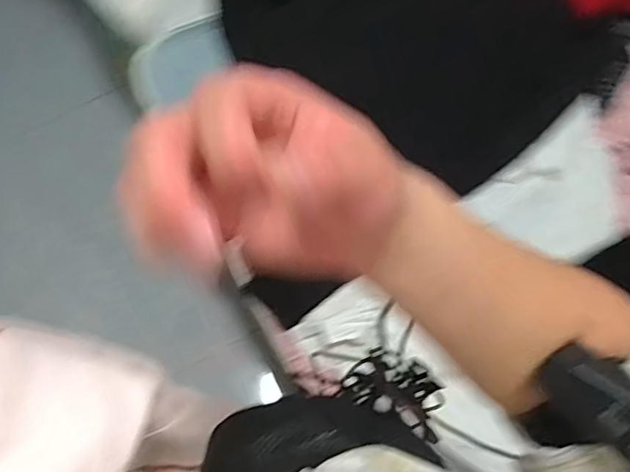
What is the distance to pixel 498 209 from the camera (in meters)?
0.992

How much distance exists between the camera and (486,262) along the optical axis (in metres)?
0.296

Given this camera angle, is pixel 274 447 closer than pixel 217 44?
Yes

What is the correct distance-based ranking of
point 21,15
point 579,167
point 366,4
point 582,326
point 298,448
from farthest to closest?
point 21,15
point 579,167
point 366,4
point 298,448
point 582,326

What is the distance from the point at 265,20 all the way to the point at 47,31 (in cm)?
118.9

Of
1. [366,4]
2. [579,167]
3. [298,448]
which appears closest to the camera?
[298,448]

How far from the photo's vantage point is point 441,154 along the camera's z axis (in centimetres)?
96.1

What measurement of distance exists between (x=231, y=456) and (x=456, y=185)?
0.662m

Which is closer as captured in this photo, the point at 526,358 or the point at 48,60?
the point at 526,358

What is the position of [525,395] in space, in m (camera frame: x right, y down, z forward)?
(0.115, 0.090, 0.321)

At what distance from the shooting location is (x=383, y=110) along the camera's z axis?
3.094ft

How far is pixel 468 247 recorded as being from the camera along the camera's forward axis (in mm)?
290

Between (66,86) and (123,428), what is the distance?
189.9 cm

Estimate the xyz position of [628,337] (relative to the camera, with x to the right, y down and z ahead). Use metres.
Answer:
(0.171, 0.058, 0.327)

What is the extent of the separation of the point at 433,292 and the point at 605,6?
1049mm

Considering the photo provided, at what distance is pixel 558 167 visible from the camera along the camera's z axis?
1.014m

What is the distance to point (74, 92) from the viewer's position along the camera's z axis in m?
1.916

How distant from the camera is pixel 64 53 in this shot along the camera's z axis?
1889 mm

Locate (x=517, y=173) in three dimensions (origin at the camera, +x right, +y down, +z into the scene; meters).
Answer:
(0.328, -0.096, 0.993)

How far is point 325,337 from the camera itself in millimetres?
942

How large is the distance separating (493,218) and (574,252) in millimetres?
167

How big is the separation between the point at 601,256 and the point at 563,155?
0.215 metres

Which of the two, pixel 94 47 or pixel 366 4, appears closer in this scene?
pixel 366 4
